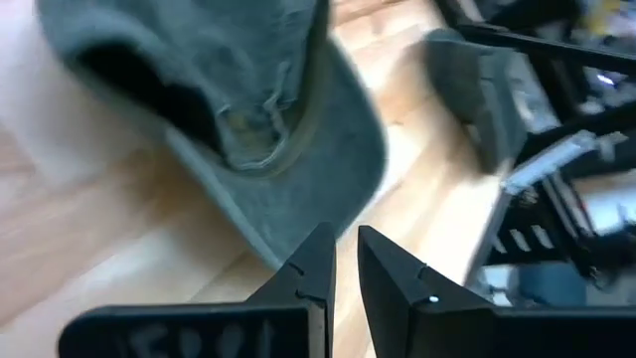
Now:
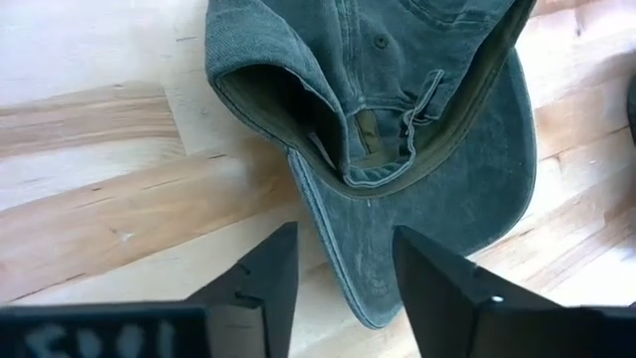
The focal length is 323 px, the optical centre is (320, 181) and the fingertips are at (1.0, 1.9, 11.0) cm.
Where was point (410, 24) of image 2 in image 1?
[245, 33]
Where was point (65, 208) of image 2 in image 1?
out of view
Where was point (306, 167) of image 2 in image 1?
[194, 150]
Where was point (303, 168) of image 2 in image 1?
[192, 152]
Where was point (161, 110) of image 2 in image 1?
[4, 144]
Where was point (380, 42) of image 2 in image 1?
[224, 53]
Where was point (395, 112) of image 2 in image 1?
[258, 109]
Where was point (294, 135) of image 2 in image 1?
[171, 125]
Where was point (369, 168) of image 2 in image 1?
[251, 157]
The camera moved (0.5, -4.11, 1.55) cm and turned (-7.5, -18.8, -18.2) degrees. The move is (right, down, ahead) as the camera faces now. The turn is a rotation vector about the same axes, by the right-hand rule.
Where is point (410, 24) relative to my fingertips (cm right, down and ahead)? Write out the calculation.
Match in image 1: (245, 33)
Lens distortion: small
Corrected for the turn = (245, 33) rotated by (7.5, 18.8, 18.2) degrees = (410, -22)
Shift in y = -22 − 24 = -46 px
Pixels from centre = -22 − 181 = -203 px
Depth = (focal length × move down − pixels from centre × move ahead) ÷ shift = (323 × (-4.11) − (-203) × 1.55) ÷ (-46) = (-1327.53 − (-314.65)) ÷ (-46) = -1012.88 ÷ (-46) = 22.0 cm
Right of the camera ≈ 6.2 cm
Down from the camera ≈ -10.8 cm
Offset = (right, down, depth) − fingertips = (6.2, -10.8, 22.0) − (1.0, 1.9, 11.0) = (5.2, -12.7, 11.0) cm
Between the fingers? no
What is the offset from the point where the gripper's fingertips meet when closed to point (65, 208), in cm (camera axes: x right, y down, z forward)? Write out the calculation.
Match in image 1: out of view, so can't triangulate
Estimated depth ≈ 16.2 cm
Right of the camera ≈ -13.0 cm
Down from the camera ≈ 1.4 cm
Offset = (right, down, depth) − fingertips = (-13.0, 1.4, 16.2) − (1.0, 1.9, 11.0) = (-14.0, -0.5, 5.2) cm
Between the fingers? no
